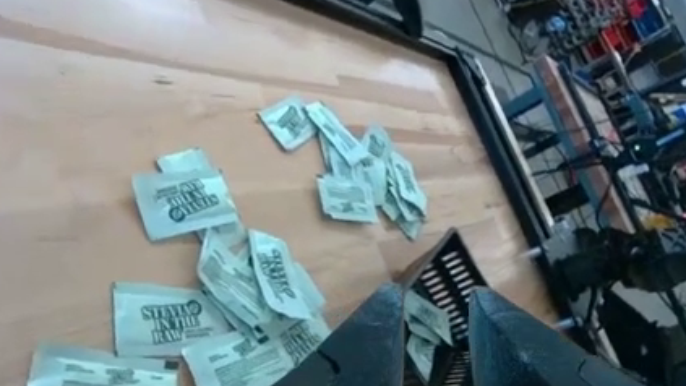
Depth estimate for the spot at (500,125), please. roughly 808 millimeters
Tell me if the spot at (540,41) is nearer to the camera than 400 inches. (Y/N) Y
